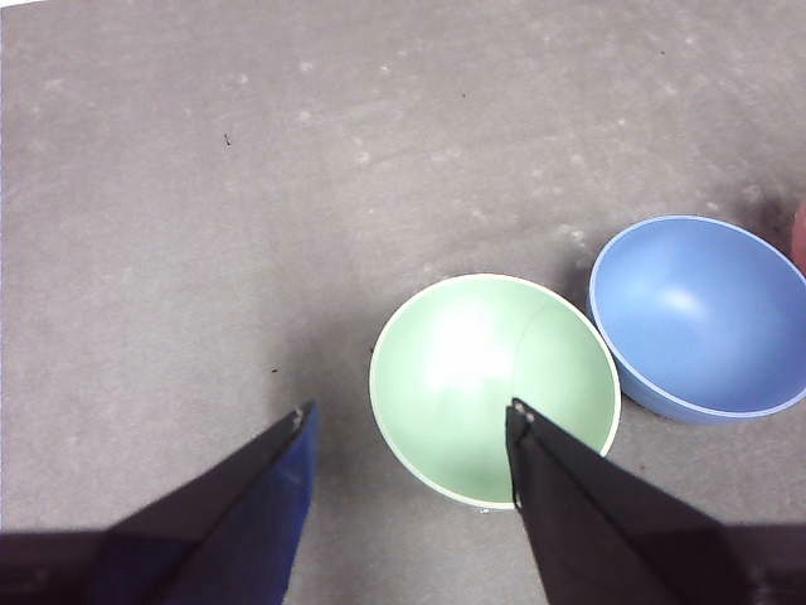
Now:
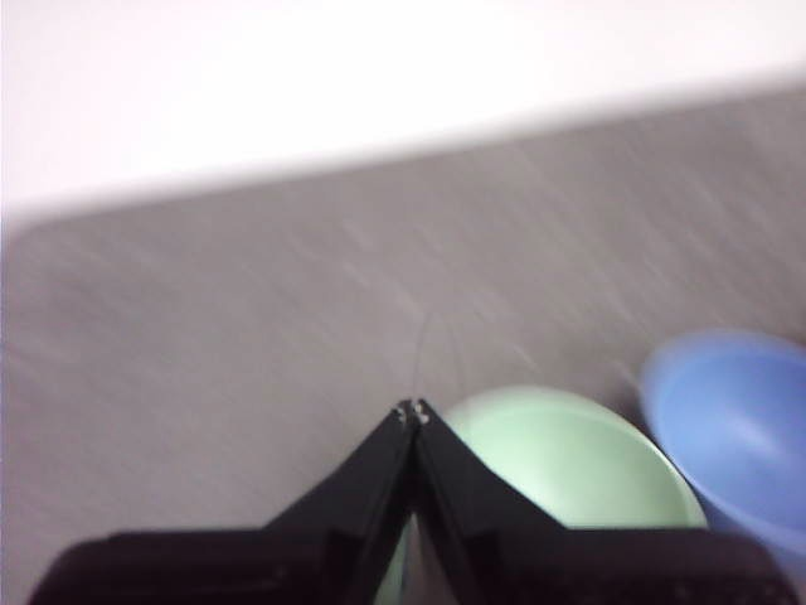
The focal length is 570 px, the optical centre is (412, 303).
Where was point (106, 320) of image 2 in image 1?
[29, 165]
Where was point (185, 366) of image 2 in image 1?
[127, 221]
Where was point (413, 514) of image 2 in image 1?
on the gripper
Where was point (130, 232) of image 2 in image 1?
[36, 49]
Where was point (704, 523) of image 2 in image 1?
[629, 397]
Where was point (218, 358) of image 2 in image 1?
[161, 213]
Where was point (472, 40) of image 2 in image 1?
out of view
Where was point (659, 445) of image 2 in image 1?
[599, 326]
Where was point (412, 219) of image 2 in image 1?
[364, 41]
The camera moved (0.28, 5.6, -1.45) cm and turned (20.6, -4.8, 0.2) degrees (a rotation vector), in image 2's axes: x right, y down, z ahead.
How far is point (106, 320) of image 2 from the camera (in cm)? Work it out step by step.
Match in image 1: (29, 165)
Lens distortion: small
Without the rotation = (29, 165) rotated by (-20.6, 4.8, -0.2) degrees = (101, 376)
Shift in y = 376 - 320 = 56 px
Pixels from centre = 376 - 303 = 73 px
Depth = (focal length × move down - pixels from centre × move ahead) / shift = (570 × 5.6 - 73 × (-1.45)) / 56 = (3192 - (-105.85)) / 56 = 3297.85 / 56 = 58.9 cm
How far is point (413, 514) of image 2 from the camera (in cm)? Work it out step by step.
Match in image 1: it moves with the camera, so can't triangulate
Depth ≈ 12.1 cm
